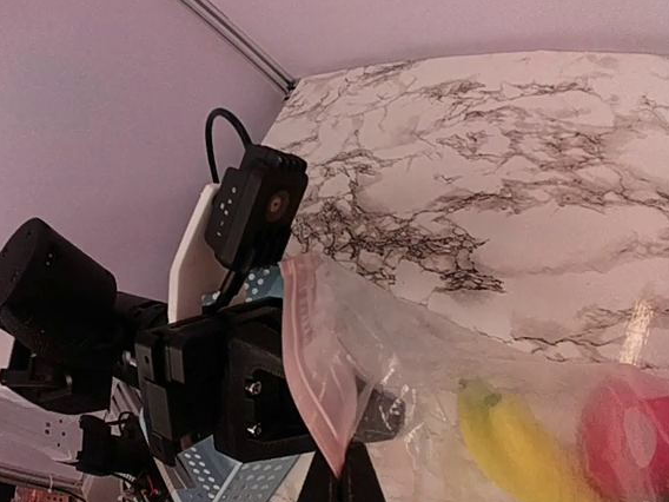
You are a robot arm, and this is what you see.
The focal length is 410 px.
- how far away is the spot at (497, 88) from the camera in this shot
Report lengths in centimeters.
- 45.4 centimeters
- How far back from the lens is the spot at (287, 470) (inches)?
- 15.4 inches
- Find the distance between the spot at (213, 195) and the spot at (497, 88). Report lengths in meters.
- 0.422 meters
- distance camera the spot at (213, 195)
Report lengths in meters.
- 0.172 meters
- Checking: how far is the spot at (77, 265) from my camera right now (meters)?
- 0.177 meters
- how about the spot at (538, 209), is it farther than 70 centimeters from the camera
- nope
